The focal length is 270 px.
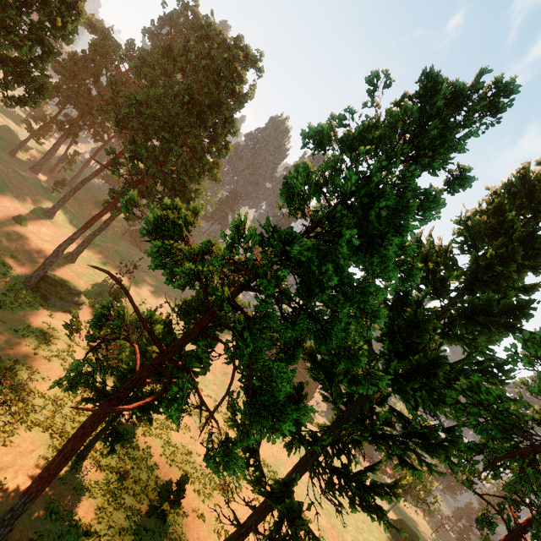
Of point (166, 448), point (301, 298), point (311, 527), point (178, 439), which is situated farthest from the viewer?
point (311, 527)

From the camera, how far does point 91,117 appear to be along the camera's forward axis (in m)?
46.9

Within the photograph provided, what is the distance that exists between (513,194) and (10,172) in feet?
191

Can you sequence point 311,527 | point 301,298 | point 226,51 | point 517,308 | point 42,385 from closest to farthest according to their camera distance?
point 301,298
point 517,308
point 42,385
point 311,527
point 226,51

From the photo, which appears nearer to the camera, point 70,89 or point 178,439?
point 178,439

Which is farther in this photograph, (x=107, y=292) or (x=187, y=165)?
(x=107, y=292)

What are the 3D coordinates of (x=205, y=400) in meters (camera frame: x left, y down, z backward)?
(8.10, 16.25, -33.88)

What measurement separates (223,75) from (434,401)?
2976 cm

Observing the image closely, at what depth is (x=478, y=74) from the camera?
7145 millimetres

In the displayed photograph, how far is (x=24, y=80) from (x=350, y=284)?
30.2 meters

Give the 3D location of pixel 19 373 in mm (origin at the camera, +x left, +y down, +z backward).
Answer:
(17503, 7173, -18891)

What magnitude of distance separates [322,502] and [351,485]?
88.2 ft

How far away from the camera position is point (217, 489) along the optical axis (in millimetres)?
23828

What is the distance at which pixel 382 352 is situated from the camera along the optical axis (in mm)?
14312

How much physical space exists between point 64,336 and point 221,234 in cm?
2759

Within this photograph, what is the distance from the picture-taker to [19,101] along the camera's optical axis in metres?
22.1

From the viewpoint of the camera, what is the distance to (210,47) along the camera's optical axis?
32.7 metres

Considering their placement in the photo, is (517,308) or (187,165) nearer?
(517,308)

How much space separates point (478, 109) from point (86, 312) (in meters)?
36.3

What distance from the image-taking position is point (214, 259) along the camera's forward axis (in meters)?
6.59

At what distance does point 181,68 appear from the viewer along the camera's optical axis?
107 ft

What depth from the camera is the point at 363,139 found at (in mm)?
8383

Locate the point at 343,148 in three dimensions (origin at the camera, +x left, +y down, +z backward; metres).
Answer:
(-2.33, -3.88, -8.60)
